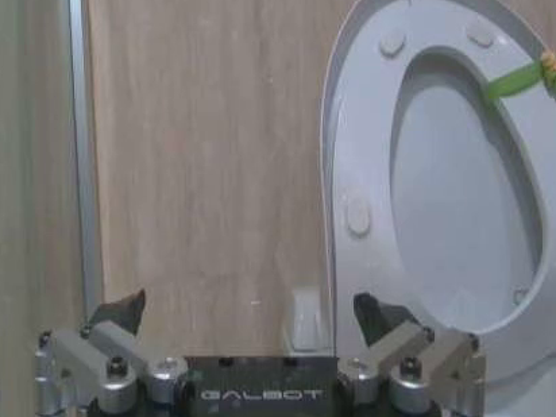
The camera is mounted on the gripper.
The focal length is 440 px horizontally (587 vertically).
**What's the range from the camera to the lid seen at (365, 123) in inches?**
24.6 in

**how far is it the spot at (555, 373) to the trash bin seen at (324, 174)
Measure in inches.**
not in the image

